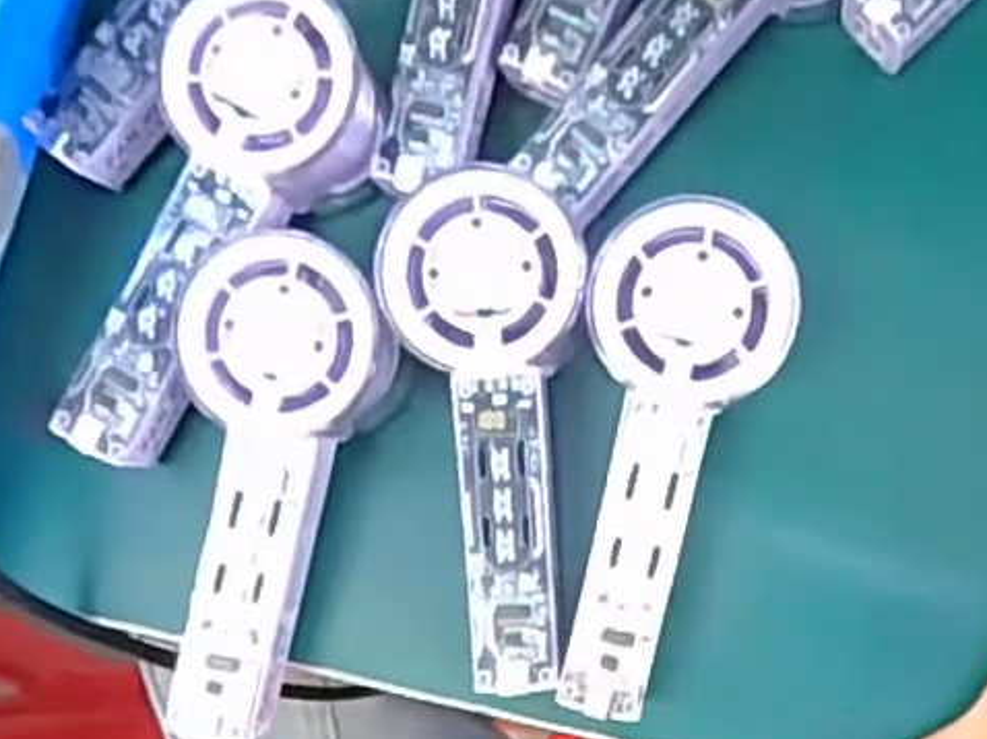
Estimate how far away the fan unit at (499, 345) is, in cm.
39.6
